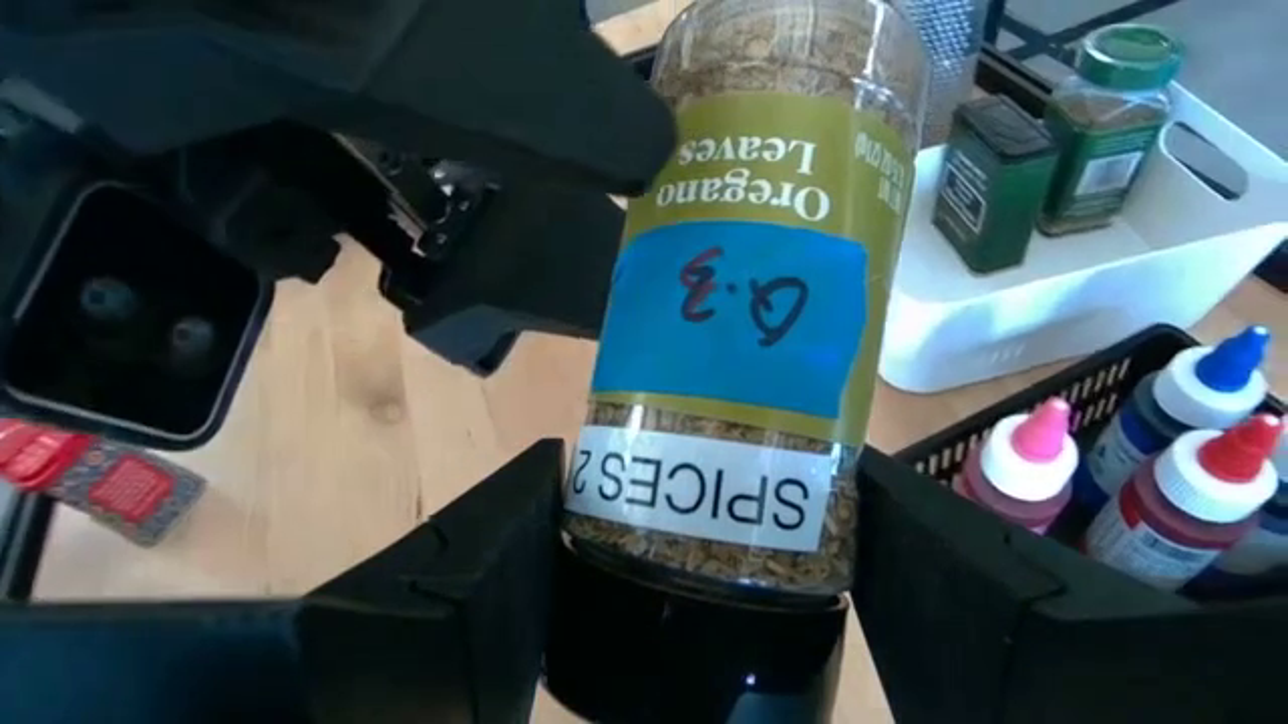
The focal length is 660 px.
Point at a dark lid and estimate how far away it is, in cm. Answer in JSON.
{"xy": [659, 656], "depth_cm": 7.7}
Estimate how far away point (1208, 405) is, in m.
0.226
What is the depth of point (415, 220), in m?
0.161
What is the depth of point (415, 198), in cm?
15.6
